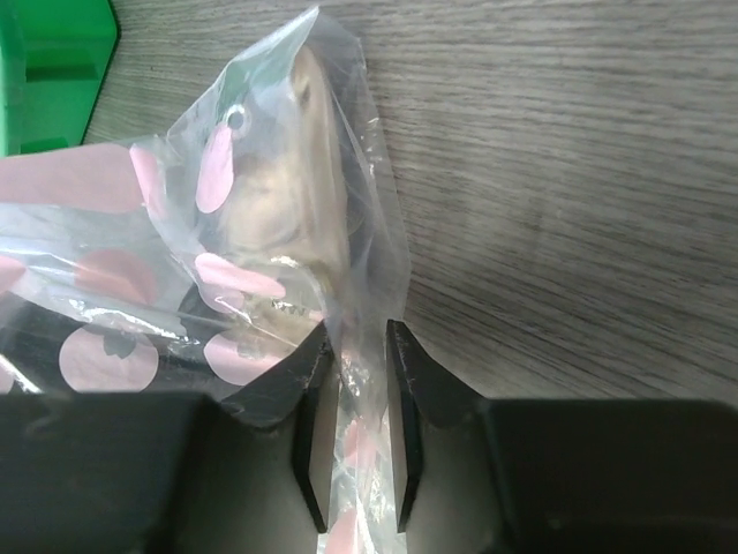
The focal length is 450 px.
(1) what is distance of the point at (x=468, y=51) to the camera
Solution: 110 mm
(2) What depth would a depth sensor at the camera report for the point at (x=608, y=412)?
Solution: 34 mm
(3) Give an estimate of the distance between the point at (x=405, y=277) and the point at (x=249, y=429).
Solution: 106 mm
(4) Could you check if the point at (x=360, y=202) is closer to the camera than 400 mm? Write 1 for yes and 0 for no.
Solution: 1
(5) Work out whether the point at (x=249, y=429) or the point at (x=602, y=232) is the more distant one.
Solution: the point at (x=602, y=232)
